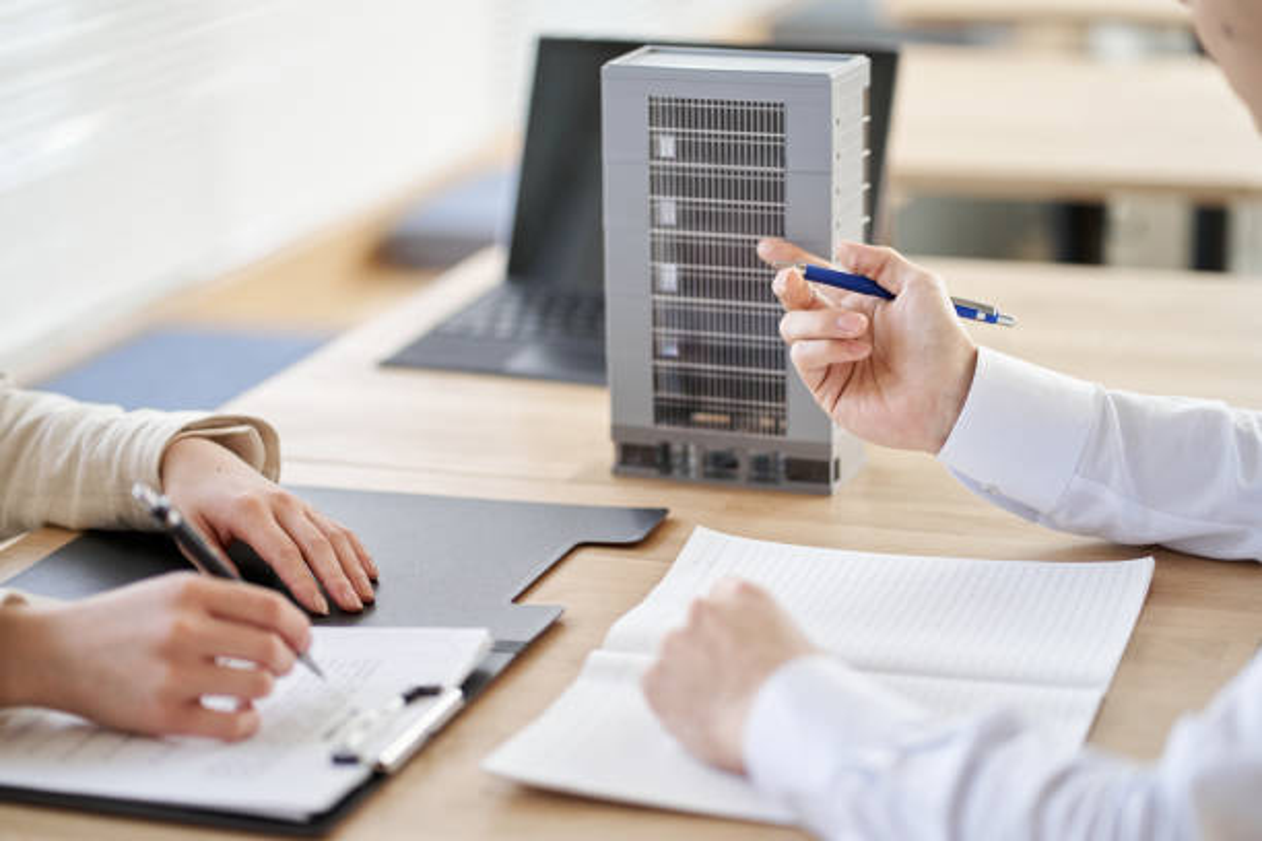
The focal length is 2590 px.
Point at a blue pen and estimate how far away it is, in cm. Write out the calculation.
Position in the image: (887, 295)
Edges: (778, 266), (1015, 322)
Size in pixels = √((1015 - 778)² + (322 - 266)²) = 244 px
Actual size ≈ 13.4 cm
Distance = focal length · actual size / size in pixels = 2590 · 13.4 / 244 = 142.2 cm
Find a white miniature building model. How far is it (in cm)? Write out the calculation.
Position in the image: (706, 260)
Edges: (710, 479), (735, 50)
Size in pixels = √((735 - 710)² + (479 - 50)²) = 430 px
Actual size ≈ 24.3 cm
Distance = focal length · actual size / size in pixels = 2590 · 24.3 / 430 = 146.4 cm
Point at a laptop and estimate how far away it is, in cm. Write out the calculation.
Position in the image: (572, 227)
Edges: (427, 367), (889, 46)
Size in pixels = √((889 - 427)² + (367 - 46)²) = 563 px
Actual size ≈ 40.6 cm
Distance = focal length · actual size / size in pixels = 2590 · 40.6 / 563 = 186.8 cm
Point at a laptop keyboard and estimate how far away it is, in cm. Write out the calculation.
Position in the image: (528, 316)
Edges: (436, 330), (603, 314)
Size in pixels = √((603 - 436)² + (330 - 314)²) = 168 px
Actual size ≈ 11.8 cm
Distance = focal length · actual size / size in pixels = 2590 · 11.8 / 168 = 181.9 cm
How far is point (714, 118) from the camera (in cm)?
143.9
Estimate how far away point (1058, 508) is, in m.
1.398
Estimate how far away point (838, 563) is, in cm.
136.7
